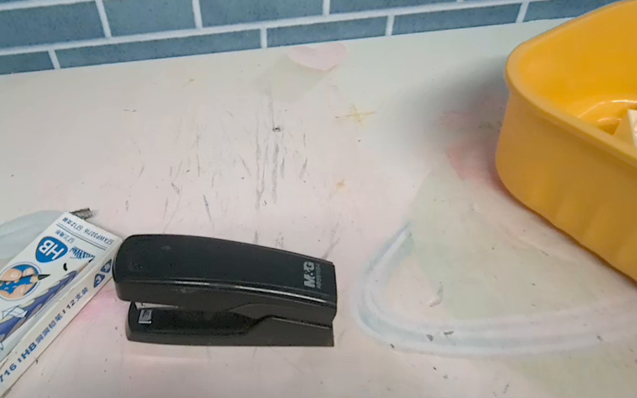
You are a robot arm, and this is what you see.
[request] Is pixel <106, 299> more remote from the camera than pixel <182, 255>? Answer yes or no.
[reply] Yes
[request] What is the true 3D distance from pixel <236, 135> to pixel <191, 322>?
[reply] 15.5 centimetres
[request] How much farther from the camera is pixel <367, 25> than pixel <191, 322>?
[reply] 25.0 centimetres
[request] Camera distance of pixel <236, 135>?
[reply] 33.0 centimetres
